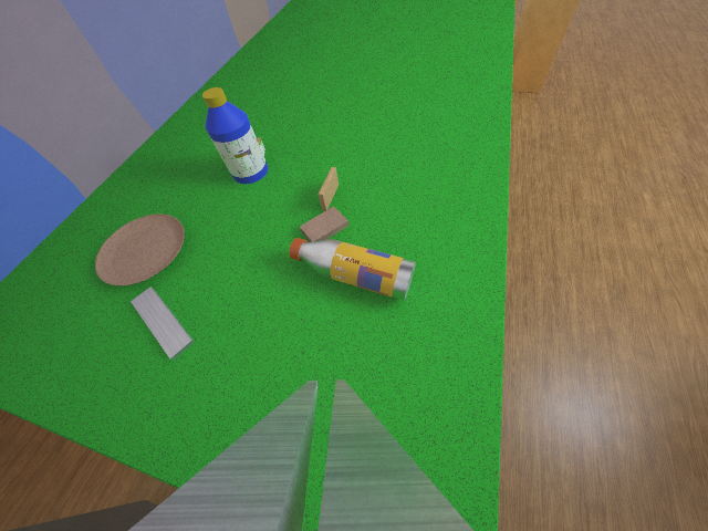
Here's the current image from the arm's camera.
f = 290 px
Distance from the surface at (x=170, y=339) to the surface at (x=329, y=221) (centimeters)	25.9
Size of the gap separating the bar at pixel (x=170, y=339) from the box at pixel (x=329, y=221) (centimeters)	19.9
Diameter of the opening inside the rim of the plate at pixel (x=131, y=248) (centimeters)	13.0
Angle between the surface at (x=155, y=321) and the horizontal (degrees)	0
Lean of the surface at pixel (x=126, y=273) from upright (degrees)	87
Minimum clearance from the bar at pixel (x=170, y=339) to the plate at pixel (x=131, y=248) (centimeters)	1.2
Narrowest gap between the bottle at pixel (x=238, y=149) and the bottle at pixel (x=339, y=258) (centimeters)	18.6
